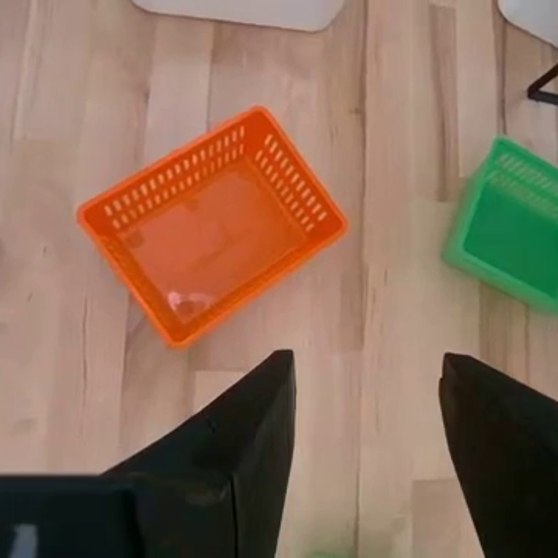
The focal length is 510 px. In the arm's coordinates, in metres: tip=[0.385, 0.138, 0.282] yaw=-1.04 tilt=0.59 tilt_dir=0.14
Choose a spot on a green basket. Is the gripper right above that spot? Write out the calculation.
Green basket: at (538, 239)
Going straight down, the gripper lands at: (249, 373)
Error right in the image ≈ 0.269 m
Error up in the image ≈ 0.127 m
Image right, in the arm's axes = (cos(yaw), sin(yaw)) = (cos(-1.04), sin(-1.04)) = (0.506, -0.862)
Image up, in the arm's axes = (-sin(yaw), cos(yaw)) = (0.862, 0.506)
Move = error right × image right + error up × image up = 0.269 × (0.506, -0.862) + 0.127 × (0.862, 0.506) = (0.246, -0.168) m
New position = tip + move = (0.385, 0.138) + (0.246, -0.168) = (0.631, -0.030) m
Distance to move = √(0.246² + (-0.168)²) = 0.298 m
Lined up (within 0.02 m)? 0.298 ≥ 0.02, so no
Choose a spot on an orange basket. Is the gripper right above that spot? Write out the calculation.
Orange basket: at (217, 219)
Going straight down, the gripper lands at: (249, 373)
Error right in the image ≈ -0.028 m
Error up in the image ≈ 0.120 m
Image right, in the arm's axes = (cos(yaw), sin(yaw)) = (cos(-1.04), sin(-1.04)) = (0.506, -0.862)
Image up, in the arm's axes = (-sin(yaw), cos(yaw)) = (0.862, 0.506)
Move = error right × image right + error up × image up = -0.028 × (0.506, -0.862) + 0.120 × (0.862, 0.506) = (0.089, 0.085) m
New position = tip + move = (0.385, 0.138) + (0.089, 0.085) = (0.474, 0.223) m
Distance to move = √(0.089² + 0.085²) = 0.123 m
Lined up (within 0.02 m)? 0.123 ≥ 0.02, so no
